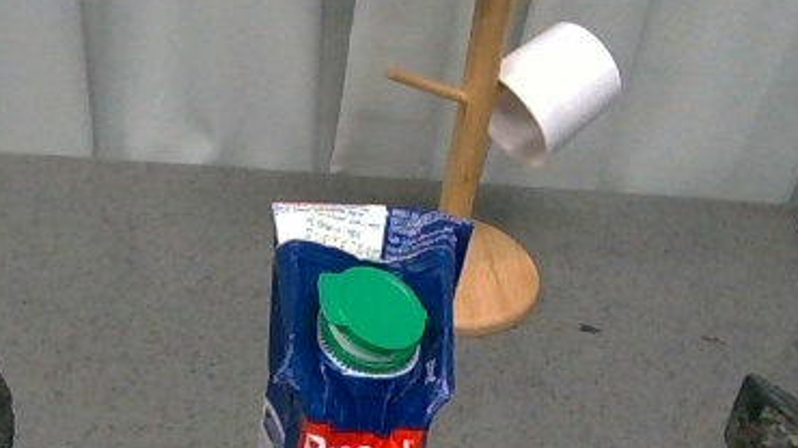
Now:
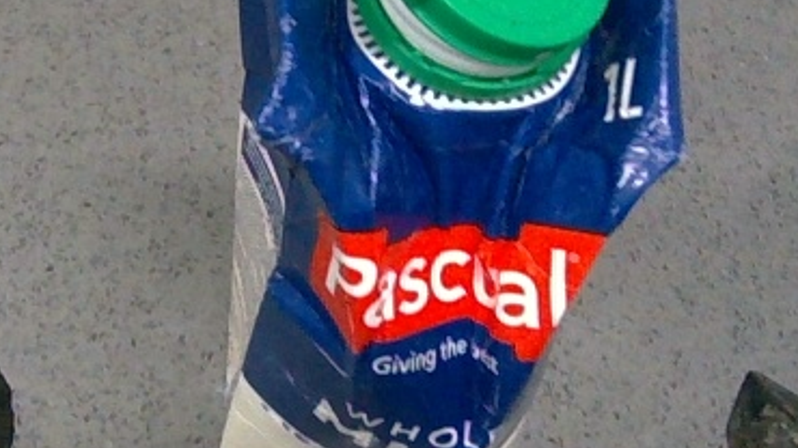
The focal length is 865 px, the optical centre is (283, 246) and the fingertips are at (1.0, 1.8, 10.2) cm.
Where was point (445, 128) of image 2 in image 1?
[357, 385]
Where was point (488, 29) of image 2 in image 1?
[371, 342]
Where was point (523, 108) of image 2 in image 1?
[390, 377]
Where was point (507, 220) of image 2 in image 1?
[386, 428]
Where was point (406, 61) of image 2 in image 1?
[340, 355]
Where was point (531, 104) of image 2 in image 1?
[394, 376]
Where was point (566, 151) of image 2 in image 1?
[409, 396]
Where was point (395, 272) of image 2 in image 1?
out of view
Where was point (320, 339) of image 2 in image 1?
out of view
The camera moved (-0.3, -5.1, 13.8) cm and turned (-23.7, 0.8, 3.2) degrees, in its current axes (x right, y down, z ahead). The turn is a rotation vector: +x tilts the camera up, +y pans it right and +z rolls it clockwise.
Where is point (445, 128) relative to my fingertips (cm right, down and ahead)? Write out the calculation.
In image 1: (357, 385)
Lens distortion: small
With the camera's turn undone = (357, 385) rotated by (23.7, -0.8, -3.2) degrees = (344, 17)
Disparity in y = 17 - 128 = -111 px
Pixels from centre = 17 - 246 = -229 px
Depth = (focal length × move down - pixels from centre × move ahead) / disparity = (865 × (-5.1) - (-229) × 13.8) / (-111) = (-4411.5 - (-3160.2)) / (-111) = -1251.3 / (-111) = 11.3 cm
Right of the camera = (x - centre x) × depth / focal length = (445 - 283) × 11.3 / 865 = 2.1 cm
Down from the camera = (y - centre y) × depth / focal length = (128 - 246) × 11.3 / 865 = -1.5 cm
From the fingertips = (right, down, depth) - fingertips = (2.1, -1.5, 11.3) - (1.0, 1.8, 10.2) = (1.1, -3.3, 1.1) cm
Between the fingers? no
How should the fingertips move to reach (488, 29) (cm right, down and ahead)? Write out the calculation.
In image 1: (371, 342)
Lens distortion: small
With the camera's turn undone = (371, 342) rotated by (23.7, -0.8, -3.2) degrees = (357, -29)
Disparity in x = 357 - 488 = -131 px
Pixels from centre = 357 - 283 = 74 px
Depth = (focal length × move right - pixels from centre × move ahead) / disparity = (865 × (-0.3) - 74 × 13.8) / (-131) = (-259.5 - 1021.2) / (-131) = -1280.7 / (-131) = 9.8 cm
Right of the camera = (x - centre x) × depth / focal length = (488 - 283) × 9.8 / 865 = 2.3 cm
Down from the camera = (y - centre y) × depth / focal length = (29 - 246) × 9.8 / 865 = -2.5 cm
From the fingertips = (right, down, depth) - fingertips = (2.3, -2.5, 9.8) - (1.0, 1.8, 10.2) = (1.3, -4.3, -0.4) cm
Between the fingers? no
